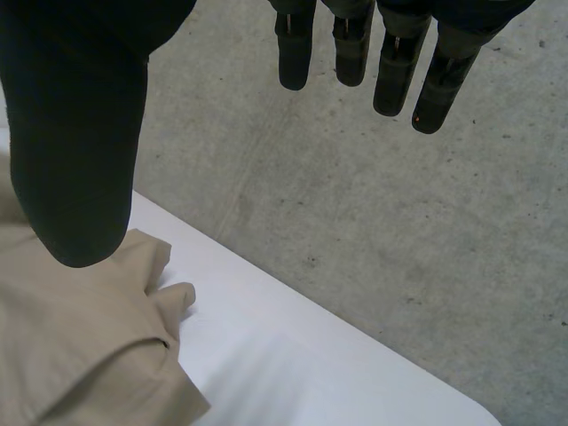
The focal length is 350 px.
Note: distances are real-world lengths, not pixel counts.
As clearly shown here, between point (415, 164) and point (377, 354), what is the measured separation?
360 millimetres

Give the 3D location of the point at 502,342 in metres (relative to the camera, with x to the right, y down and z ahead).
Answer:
(0.406, 0.242, 0.634)

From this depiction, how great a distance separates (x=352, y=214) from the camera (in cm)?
68.7

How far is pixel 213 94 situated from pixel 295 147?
0.706 ft

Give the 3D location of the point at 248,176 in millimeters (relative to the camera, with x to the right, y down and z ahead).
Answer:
(-69, -72, 742)

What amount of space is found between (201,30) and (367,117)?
1.308ft

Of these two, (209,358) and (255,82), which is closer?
(209,358)

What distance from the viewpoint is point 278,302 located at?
2.218 ft

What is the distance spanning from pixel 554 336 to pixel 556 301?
65 mm

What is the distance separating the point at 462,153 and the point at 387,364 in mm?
406

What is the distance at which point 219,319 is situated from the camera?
568mm

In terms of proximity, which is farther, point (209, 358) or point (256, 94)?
point (256, 94)

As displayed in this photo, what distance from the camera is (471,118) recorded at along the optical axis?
60.8cm

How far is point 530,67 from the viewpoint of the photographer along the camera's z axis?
574mm

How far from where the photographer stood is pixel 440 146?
627 mm

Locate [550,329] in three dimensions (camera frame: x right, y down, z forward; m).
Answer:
(0.475, 0.210, 0.609)

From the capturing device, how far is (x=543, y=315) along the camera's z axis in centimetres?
61.0

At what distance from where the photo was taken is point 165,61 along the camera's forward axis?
0.768 metres

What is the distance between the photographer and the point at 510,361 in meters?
0.634

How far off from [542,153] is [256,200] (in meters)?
0.522
